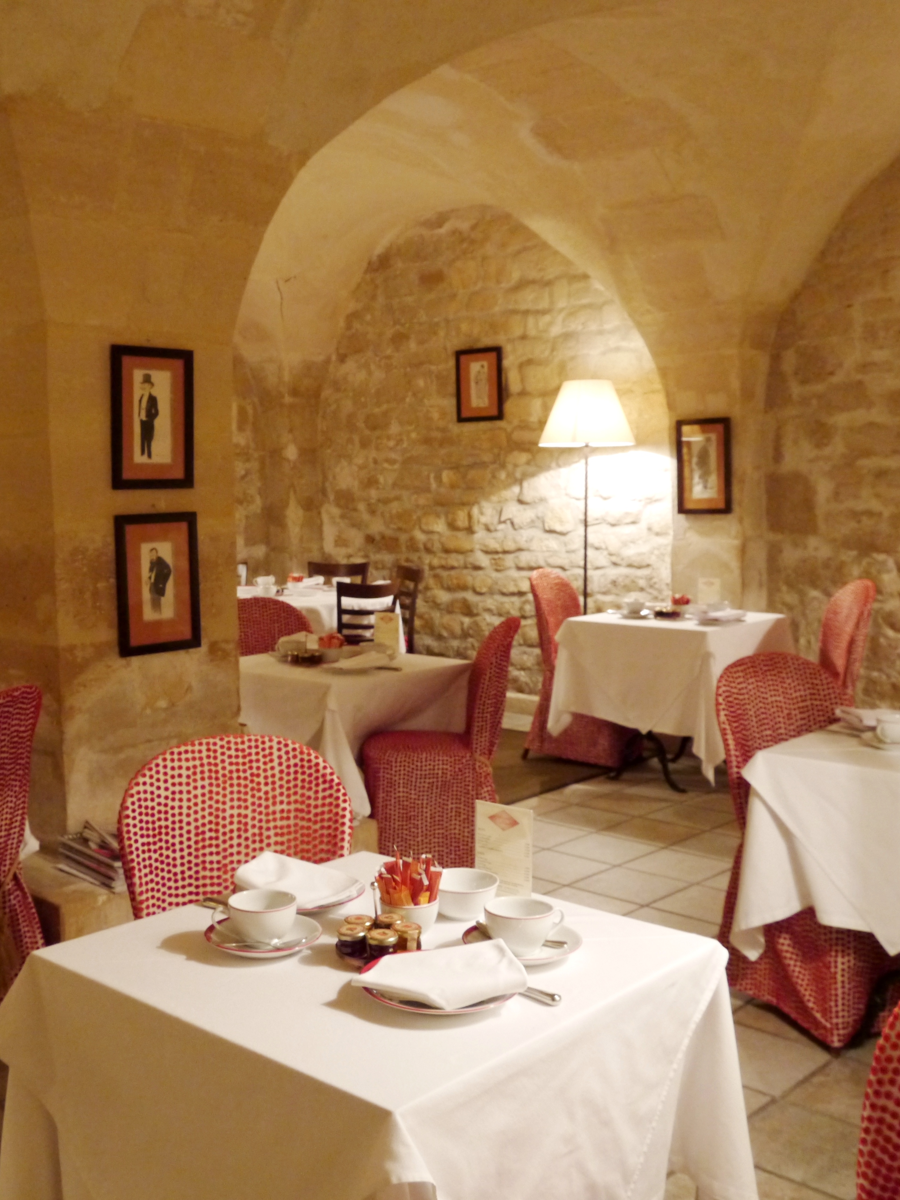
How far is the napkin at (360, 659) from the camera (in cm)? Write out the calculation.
Endpoints: (331, 666), (396, 657)
Physical span: about 25.2 cm
Span in the image = sqrt((396 - 331)^2 + (666 - 657)^2) = 66 px
Focal length: about 1290 px
Distance = focal length * physical span / span in the image = 1290 * 25.2 / 66 = 492.5 cm
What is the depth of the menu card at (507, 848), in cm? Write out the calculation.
Endpoints: (504, 804), (502, 895)
Physical span: about 14.7 cm
Span in the image = sqrt((504 - 502)^2 + (895 - 804)^2) = 91 px
Distance = focal length * physical span / span in the image = 1290 * 14.7 / 91 = 208.4 cm
